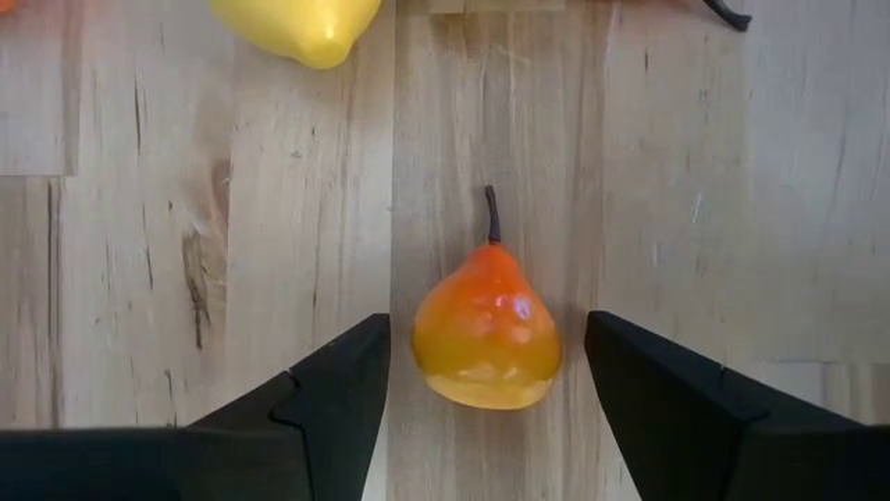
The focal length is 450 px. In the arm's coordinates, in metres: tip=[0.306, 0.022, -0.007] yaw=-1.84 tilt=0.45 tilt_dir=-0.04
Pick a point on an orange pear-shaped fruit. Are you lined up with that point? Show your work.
Orange pear-shaped fruit: at (487, 334)
Going straight down, the gripper lands at: (497, 326)
Offset right in the picture ≈ -0.002 m
Offset up in the picture ≈ 0.000 m
Picture right, in the arm's axes = (cos(yaw), sin(yaw)) = (cos(-1.84), sin(-1.84)) = (-0.266, -0.964)
Picture up, in the arm's axes = (-sin(yaw), cos(yaw)) = (0.964, -0.266)
Move = offset right × picture right + offset up × picture up = -0.002 × (-0.266, -0.964) + 0.000 × (0.964, -0.266) = (0.001, 0.002) m
New position = tip + move = (0.306, 0.022) + (0.001, 0.002) = (0.307, 0.024) m
Distance to move = √(0.001² + 0.002²) = 0.002 m
Lined up (within 0.02 m)? 0.002 < 0.02, so yes
